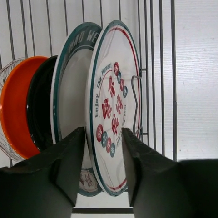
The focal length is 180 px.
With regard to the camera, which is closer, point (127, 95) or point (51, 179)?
point (51, 179)

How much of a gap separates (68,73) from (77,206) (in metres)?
0.30

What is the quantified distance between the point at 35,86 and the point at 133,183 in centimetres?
16.9

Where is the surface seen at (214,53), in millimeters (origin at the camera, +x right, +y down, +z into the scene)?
(181, -95, 304)

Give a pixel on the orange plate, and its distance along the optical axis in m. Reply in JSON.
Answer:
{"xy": [14, 107], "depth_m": 0.207}

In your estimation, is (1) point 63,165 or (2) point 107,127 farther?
(2) point 107,127

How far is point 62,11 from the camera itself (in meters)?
0.32

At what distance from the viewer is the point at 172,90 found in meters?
0.32

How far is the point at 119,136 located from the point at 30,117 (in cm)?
10.3

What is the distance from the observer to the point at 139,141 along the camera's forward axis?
0.11m

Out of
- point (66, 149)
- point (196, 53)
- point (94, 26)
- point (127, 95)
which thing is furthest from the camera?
point (196, 53)

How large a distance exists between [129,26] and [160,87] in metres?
0.12

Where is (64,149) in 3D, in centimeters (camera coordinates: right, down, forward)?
(-2.4, 2.1, 9.5)

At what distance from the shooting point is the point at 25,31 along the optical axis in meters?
0.33

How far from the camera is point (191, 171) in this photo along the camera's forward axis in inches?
1.28

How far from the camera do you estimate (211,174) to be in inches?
1.25

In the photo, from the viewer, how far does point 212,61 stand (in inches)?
12.03

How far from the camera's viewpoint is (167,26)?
0.31 m
